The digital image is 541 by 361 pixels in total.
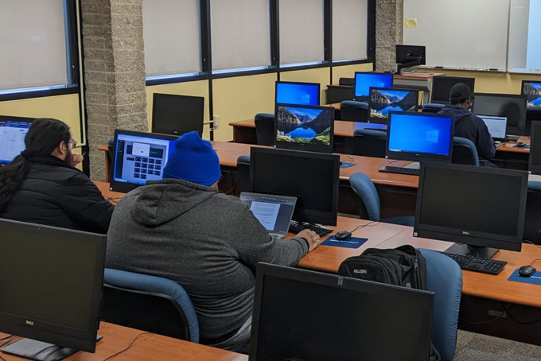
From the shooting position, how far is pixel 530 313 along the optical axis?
10.9 ft

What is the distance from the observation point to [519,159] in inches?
277

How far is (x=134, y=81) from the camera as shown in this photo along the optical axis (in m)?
7.57

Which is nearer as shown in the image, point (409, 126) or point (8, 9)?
point (409, 126)

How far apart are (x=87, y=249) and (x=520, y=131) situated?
19.4ft

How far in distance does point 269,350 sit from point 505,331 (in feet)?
5.68

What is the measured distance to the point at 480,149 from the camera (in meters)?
6.53

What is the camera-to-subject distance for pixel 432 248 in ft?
12.4

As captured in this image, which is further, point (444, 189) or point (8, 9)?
point (8, 9)

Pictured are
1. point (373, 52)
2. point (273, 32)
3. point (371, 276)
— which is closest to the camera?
point (371, 276)

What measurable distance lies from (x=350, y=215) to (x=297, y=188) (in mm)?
2147

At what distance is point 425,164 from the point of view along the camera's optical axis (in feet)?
12.3

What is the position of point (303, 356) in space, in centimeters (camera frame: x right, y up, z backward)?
(9, -48, -210)

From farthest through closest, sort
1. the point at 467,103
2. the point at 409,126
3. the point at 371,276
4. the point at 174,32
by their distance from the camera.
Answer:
the point at 174,32 → the point at 467,103 → the point at 409,126 → the point at 371,276

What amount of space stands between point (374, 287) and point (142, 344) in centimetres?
105

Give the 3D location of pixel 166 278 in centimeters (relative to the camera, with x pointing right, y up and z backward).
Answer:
(-39, -37, -288)

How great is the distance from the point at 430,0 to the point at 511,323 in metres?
9.35

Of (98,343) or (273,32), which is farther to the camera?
(273,32)

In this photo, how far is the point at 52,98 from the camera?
724cm

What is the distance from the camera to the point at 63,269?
2.49 metres

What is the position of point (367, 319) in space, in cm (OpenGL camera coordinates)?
(26, -37, -200)

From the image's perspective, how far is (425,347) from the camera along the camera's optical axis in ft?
6.36

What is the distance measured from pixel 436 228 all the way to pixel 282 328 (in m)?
1.80
